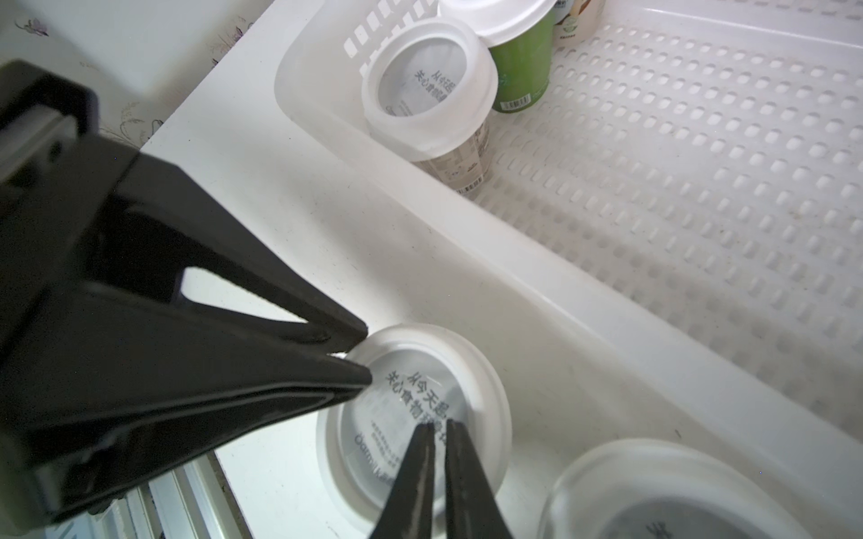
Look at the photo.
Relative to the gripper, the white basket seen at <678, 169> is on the right.
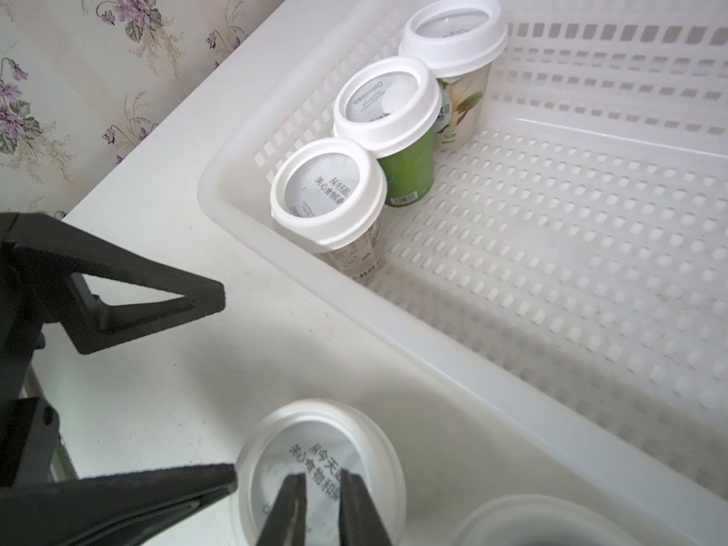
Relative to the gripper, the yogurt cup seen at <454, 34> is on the right.
